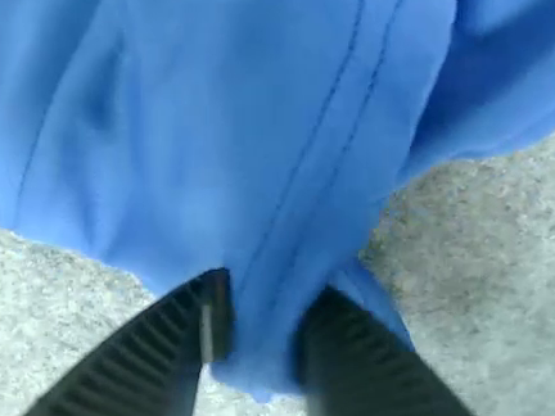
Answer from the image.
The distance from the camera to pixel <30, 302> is 0.199 m.
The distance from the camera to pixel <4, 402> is 0.218 m.
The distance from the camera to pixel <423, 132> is 0.149 m.
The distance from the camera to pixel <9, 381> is 0.214 m.
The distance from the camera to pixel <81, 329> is 0.203 m.
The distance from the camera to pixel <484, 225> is 0.184 m.
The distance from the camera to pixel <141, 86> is 0.154 m.
